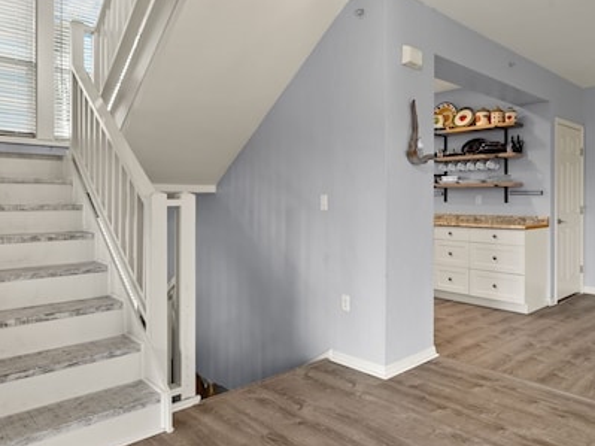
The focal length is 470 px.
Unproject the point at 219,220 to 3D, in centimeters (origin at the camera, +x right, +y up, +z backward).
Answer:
(-72, 3, -447)

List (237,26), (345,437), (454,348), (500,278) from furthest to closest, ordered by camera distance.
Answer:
(500,278) → (454,348) → (237,26) → (345,437)

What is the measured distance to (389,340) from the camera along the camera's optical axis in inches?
119

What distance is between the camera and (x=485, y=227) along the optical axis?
15.8ft

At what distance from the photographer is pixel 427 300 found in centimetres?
333

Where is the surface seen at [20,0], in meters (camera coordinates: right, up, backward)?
(-2.68, 2.16, -4.65)

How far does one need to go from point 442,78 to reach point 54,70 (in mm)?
3814

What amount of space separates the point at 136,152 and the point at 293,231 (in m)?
1.38

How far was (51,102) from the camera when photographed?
15.8 ft

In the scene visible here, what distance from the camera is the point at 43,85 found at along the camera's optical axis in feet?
15.7

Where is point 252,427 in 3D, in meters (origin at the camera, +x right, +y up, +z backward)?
(-0.22, -1.01, -2.39)

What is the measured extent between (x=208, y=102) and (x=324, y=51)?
0.94m

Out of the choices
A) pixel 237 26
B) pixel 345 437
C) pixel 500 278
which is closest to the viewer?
pixel 345 437

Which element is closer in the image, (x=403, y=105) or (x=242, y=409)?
(x=242, y=409)

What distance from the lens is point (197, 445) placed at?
7.33 feet

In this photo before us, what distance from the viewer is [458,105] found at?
5.89 meters

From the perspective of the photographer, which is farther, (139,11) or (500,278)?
(500,278)

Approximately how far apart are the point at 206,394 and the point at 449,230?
10.3 ft

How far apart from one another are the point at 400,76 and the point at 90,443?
264cm

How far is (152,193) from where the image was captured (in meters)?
2.46

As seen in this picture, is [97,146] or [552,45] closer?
[97,146]

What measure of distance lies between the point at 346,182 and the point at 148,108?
4.95ft

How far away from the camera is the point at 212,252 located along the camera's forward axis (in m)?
4.59
